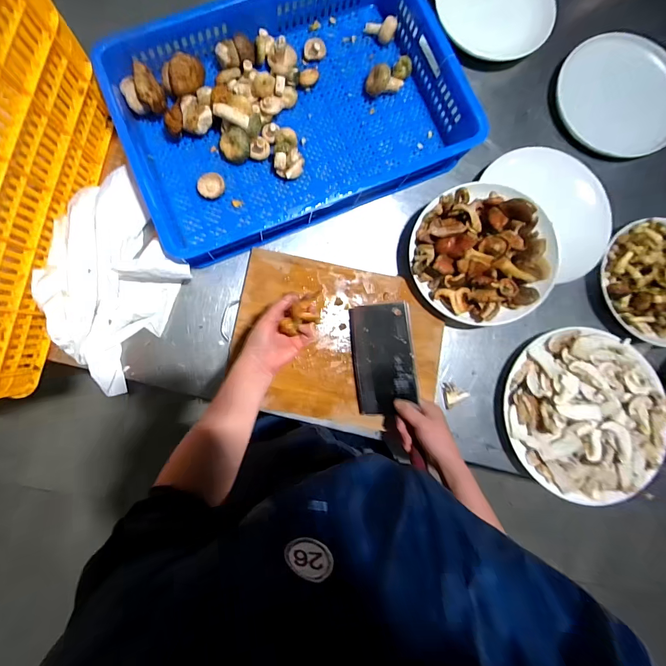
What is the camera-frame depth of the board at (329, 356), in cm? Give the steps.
Edge pixels: (234, 325), (438, 367)
Physical size parallel to the image plane: about 37.7 cm
Size in the image = sqrt((438 - 234)^2 + (367 - 325)^2) = 208 px
Focal length: about 340 px
Distance = focal length * physical size / size in the image = 340 * 37.7 / 208 = 61.6 cm
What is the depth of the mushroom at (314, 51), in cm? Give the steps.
Edge pixels: (314, 37), (314, 61)
Physical size parallel to the image plane: about 4.8 cm
Size in the image = 61 - 37 = 24 px
Distance = focal length * physical size / size in the image = 340 * 4.8 / 24 = 68.0 cm
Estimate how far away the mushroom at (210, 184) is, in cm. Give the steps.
Edge pixels: (196, 186), (225, 186)
Physical size parallel to the image plane: about 5.5 cm
Size in the image = 225 - 196 = 29 px
Distance = focal length * physical size / size in the image = 340 * 5.5 / 29 = 64.5 cm
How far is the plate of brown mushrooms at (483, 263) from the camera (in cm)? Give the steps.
Edge pixels: (407, 254), (559, 254)
Physical size parallel to the image plane: about 26.9 cm
Size in the image = 559 - 407 = 152 px
Distance = focal length * physical size / size in the image = 340 * 26.9 / 152 = 60.2 cm
